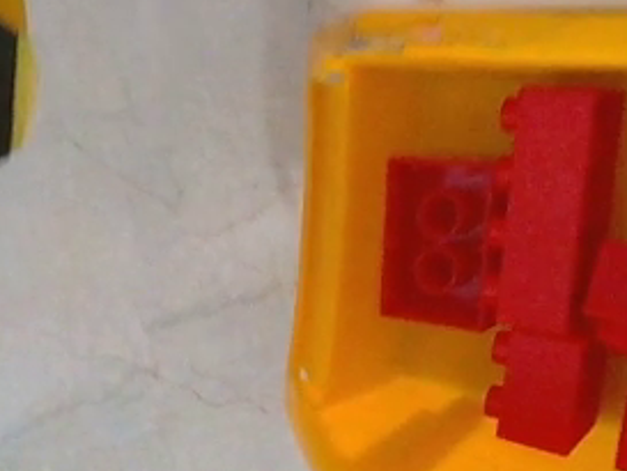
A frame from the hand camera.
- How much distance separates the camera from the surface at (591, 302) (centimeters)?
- 22.5 centimeters.
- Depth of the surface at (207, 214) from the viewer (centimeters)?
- 33.3 centimeters.
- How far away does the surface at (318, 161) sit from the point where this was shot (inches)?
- 10.3 inches.
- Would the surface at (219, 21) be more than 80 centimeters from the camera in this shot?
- No.
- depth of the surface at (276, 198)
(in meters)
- 0.319 meters.
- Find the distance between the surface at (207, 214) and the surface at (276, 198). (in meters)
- 0.030 meters.
